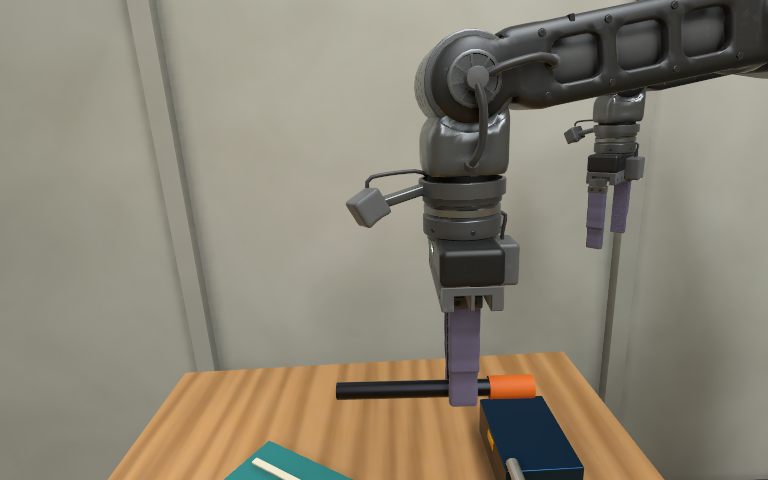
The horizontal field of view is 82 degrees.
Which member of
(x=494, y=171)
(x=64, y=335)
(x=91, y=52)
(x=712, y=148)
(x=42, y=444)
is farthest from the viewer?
(x=42, y=444)

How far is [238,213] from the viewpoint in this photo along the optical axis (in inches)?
47.26

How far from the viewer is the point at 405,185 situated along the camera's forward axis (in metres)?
1.189

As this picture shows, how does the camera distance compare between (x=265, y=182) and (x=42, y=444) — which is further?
(x=42, y=444)

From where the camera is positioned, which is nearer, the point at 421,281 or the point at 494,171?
the point at 494,171

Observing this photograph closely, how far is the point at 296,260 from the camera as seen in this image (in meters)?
1.241

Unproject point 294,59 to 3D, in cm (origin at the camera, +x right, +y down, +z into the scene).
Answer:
(-22.1, -44.5, 109.6)

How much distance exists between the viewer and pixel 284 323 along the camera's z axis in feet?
4.243

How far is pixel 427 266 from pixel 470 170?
941mm

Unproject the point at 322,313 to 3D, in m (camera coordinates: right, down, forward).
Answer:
(-0.178, 0.213, 1.287)

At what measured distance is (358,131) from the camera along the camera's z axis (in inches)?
45.17

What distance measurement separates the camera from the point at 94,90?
3.631 feet

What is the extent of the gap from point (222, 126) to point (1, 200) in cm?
62.9

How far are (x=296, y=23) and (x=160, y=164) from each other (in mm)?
486

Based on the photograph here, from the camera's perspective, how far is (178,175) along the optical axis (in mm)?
1129

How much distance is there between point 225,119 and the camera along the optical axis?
113.2 cm

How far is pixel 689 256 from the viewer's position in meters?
1.262

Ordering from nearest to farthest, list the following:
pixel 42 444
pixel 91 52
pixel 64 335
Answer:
pixel 91 52
pixel 64 335
pixel 42 444

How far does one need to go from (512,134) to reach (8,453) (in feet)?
5.909

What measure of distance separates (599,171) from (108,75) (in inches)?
44.71

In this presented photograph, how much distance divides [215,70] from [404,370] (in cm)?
84.6

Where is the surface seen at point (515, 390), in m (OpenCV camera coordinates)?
(0.118, 0.135, 0.399)

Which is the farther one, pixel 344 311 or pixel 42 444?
pixel 42 444
